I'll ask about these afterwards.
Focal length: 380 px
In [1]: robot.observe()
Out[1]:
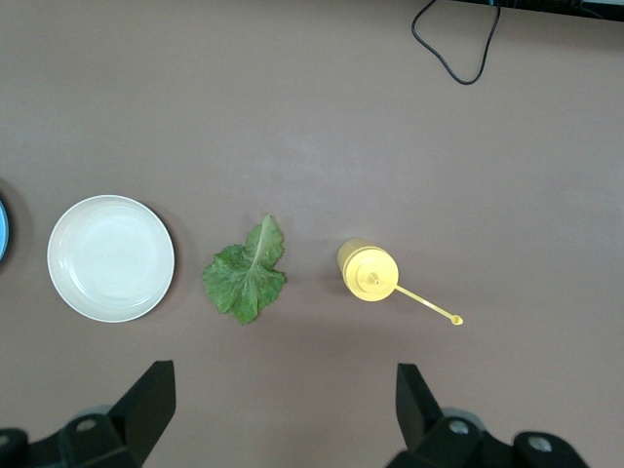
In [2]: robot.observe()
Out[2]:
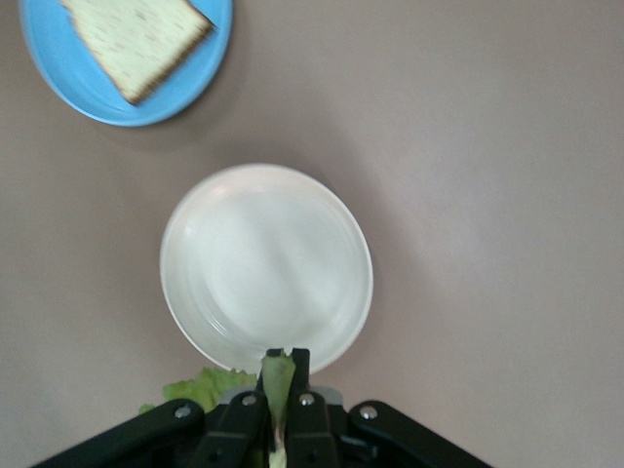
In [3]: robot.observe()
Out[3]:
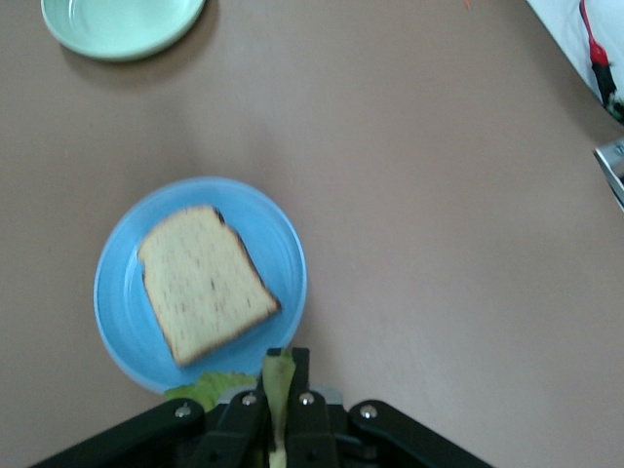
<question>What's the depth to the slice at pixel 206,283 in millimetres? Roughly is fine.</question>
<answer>343 mm</answer>
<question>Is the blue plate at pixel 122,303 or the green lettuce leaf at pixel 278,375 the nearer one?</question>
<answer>The green lettuce leaf</answer>
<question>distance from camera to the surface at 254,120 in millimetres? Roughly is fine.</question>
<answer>411 mm</answer>
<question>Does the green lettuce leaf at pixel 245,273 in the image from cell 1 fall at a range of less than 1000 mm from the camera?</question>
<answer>Yep</answer>
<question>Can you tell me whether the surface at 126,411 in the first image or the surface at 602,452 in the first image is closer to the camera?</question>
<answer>The surface at 126,411 in the first image</answer>
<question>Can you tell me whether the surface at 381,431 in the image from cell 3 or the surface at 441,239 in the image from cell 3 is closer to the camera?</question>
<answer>The surface at 381,431 in the image from cell 3</answer>
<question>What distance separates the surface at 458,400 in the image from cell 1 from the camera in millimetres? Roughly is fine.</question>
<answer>612 mm</answer>
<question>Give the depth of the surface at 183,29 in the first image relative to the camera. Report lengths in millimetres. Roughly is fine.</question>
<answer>584 mm</answer>
